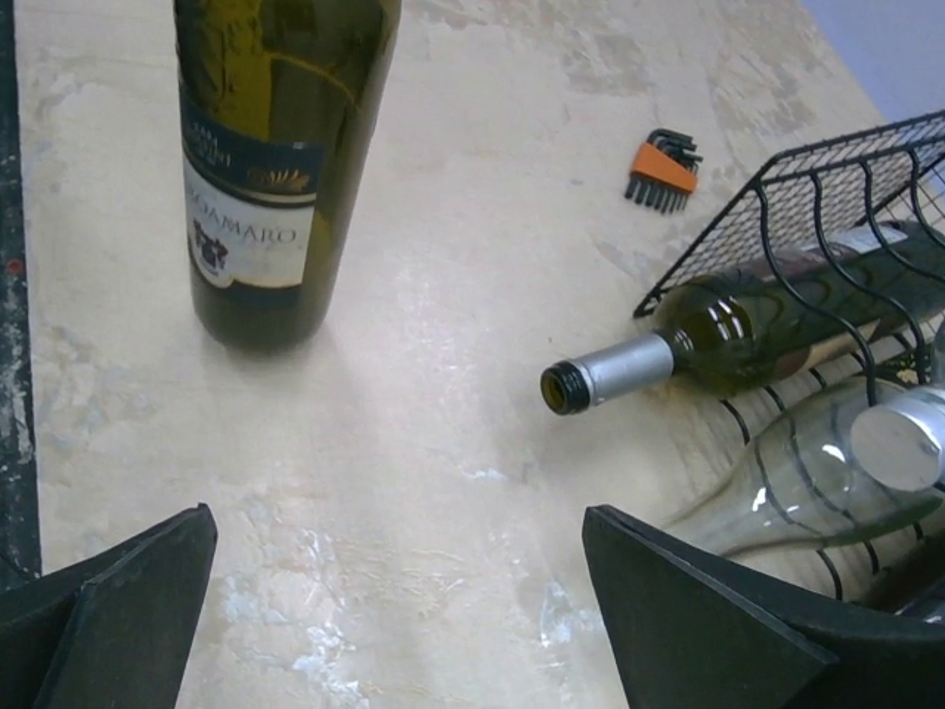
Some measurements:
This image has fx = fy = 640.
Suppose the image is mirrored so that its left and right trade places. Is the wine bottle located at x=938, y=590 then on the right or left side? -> left
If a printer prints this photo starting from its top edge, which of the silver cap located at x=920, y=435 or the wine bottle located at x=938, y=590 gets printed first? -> the silver cap
